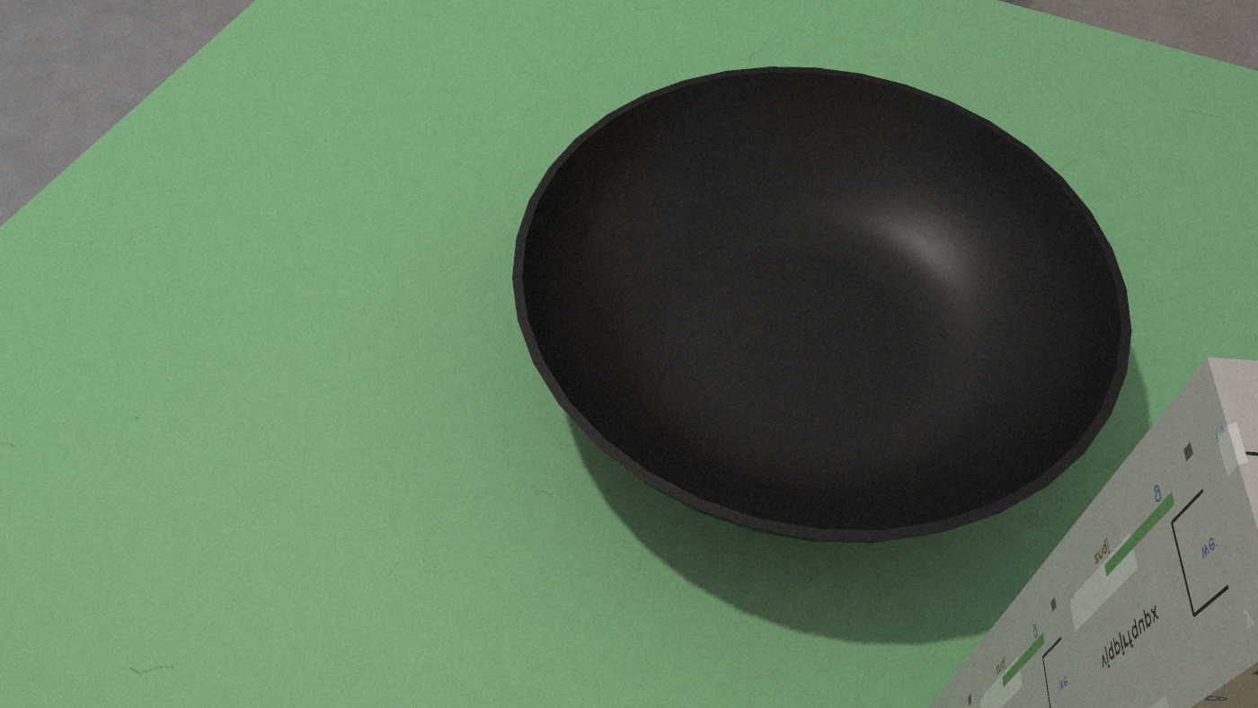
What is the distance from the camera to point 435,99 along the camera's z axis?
0.42 meters

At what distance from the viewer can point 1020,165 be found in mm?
349

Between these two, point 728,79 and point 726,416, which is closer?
point 726,416

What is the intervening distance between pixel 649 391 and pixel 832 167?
115 millimetres

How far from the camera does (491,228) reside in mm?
380

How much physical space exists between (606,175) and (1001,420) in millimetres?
151

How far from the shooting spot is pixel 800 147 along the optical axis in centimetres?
37.8

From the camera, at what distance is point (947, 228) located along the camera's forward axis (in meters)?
0.36

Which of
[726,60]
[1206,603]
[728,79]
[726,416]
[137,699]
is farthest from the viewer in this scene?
[726,60]

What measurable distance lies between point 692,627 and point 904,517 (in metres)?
0.07

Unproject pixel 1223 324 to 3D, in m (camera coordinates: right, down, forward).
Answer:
(0.205, -0.010, 0.359)

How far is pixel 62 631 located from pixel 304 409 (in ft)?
0.30

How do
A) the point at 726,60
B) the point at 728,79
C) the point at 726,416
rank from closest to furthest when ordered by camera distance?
the point at 726,416 < the point at 728,79 < the point at 726,60

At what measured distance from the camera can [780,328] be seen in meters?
0.35

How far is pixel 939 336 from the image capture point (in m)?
0.35

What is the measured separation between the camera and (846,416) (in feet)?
1.08

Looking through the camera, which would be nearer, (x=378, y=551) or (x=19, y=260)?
(x=378, y=551)

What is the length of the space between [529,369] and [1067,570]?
19.7 cm

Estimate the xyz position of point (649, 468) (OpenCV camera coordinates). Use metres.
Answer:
(0.006, 0.032, 0.290)

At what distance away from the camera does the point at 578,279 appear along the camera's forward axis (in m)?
0.34

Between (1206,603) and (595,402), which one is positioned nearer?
(1206,603)

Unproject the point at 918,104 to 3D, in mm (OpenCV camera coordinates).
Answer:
(102, -87, 364)

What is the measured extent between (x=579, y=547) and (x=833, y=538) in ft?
0.26
